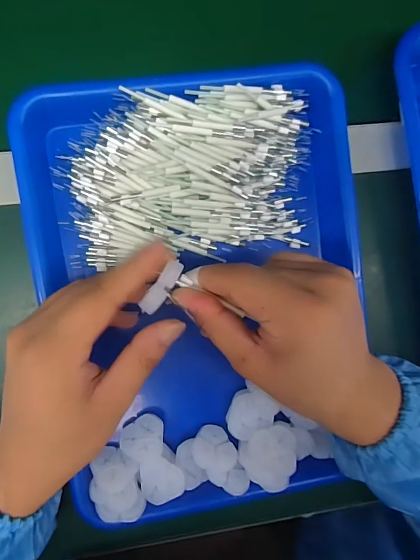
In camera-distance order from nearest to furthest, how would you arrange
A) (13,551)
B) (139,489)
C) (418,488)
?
1. (13,551)
2. (418,488)
3. (139,489)

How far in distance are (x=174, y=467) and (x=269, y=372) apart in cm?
13.0

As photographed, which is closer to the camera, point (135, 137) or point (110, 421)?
point (110, 421)

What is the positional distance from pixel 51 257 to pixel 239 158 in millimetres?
159

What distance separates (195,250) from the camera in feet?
0.97

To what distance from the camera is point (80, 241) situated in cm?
27.7

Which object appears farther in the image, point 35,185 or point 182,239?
point 182,239

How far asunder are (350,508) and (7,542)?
0.30 metres

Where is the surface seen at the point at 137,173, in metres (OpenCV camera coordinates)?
(-0.054, -0.078, 0.266)

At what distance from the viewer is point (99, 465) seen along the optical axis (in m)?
0.28

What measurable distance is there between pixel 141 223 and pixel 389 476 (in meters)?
0.24

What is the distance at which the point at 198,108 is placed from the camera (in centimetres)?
26.9

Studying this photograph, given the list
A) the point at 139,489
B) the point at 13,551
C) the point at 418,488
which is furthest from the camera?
the point at 139,489

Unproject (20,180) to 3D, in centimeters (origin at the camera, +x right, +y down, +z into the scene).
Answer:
(-13.4, -7.0, 24.8)

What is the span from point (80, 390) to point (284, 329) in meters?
0.11

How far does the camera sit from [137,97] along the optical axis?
0.852 ft

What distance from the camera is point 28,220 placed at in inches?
9.81

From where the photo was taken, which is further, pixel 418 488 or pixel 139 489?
pixel 139 489

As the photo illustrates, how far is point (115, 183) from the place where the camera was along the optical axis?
26.7cm

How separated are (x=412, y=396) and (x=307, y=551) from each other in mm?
165

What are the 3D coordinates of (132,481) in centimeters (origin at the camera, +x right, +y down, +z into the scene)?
(-6.1, 15.7, 27.4)

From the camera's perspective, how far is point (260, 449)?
281 millimetres

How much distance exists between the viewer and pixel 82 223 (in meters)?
0.28
